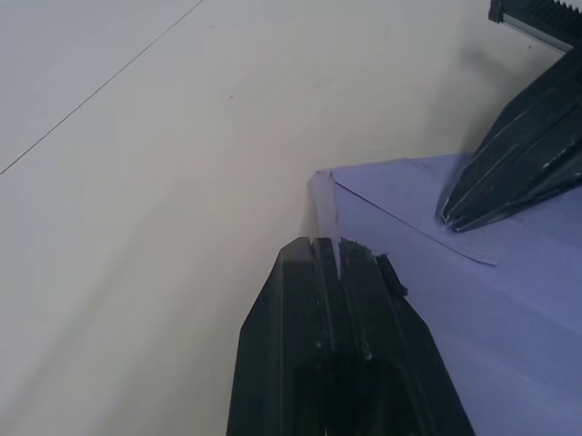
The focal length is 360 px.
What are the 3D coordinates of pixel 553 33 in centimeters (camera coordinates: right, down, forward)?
(10.1, -7.1, 13.6)

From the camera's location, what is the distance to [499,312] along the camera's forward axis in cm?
9.7

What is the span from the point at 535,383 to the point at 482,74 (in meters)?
0.151

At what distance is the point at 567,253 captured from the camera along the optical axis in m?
0.106

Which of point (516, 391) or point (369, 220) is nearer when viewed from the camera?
point (516, 391)

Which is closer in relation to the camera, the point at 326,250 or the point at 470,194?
the point at 326,250

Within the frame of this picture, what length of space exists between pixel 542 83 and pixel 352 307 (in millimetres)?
104

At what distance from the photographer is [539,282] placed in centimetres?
10.1

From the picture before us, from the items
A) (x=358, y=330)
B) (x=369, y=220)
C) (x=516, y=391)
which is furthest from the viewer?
(x=369, y=220)

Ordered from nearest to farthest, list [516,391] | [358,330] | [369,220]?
1. [358,330]
2. [516,391]
3. [369,220]

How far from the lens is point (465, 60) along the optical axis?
0.619 feet

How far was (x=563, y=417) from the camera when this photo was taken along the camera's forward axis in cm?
8.1

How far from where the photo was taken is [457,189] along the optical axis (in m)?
0.115

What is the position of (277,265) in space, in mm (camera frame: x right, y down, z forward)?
(-3, 10, 76)

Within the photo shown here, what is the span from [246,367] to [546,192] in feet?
0.325

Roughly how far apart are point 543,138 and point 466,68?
10.0 centimetres

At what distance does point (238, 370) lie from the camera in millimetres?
61

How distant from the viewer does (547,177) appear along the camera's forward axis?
10.2 centimetres

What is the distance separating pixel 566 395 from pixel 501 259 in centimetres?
3.7

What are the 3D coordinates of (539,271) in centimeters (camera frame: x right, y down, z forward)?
(7.2, 1.6, 10.3)

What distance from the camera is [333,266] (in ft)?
0.240

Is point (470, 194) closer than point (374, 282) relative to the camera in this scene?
No

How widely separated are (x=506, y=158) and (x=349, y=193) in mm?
49
